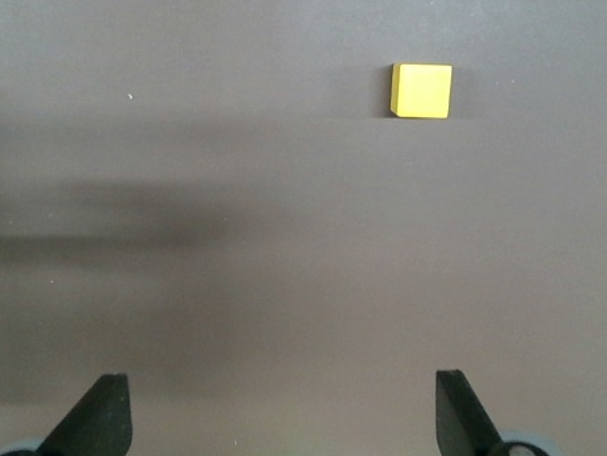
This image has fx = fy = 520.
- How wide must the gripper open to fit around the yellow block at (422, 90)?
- roughly 58 millimeters
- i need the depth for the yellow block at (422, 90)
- roughly 500 millimeters
